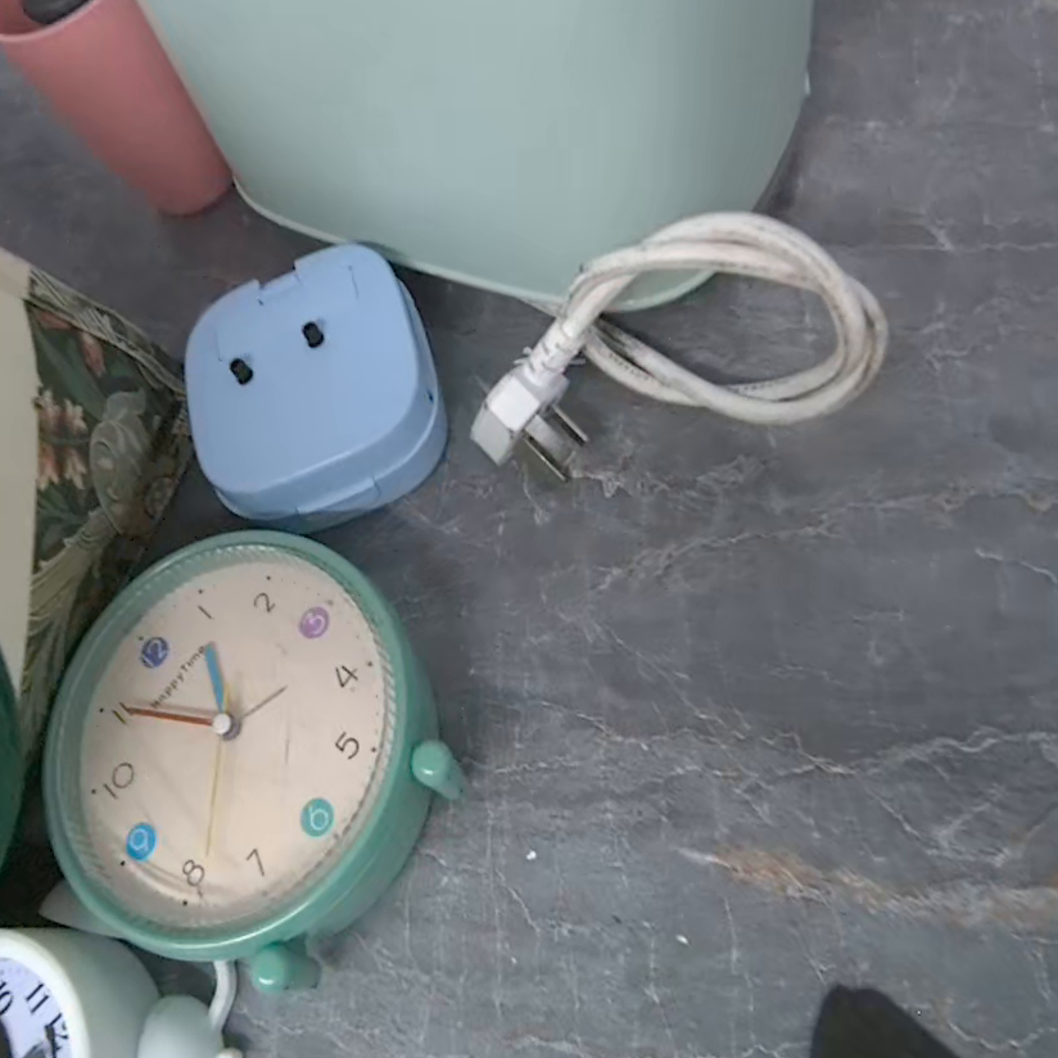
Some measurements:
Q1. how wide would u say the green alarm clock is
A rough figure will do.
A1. 127 mm

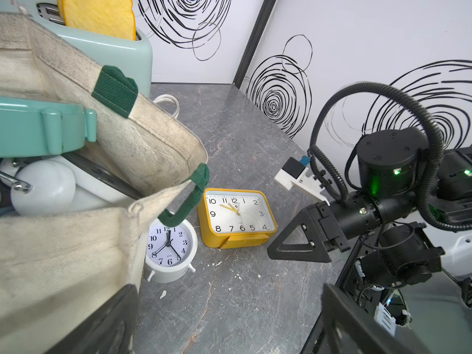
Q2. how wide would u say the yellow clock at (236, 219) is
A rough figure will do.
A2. 111 mm

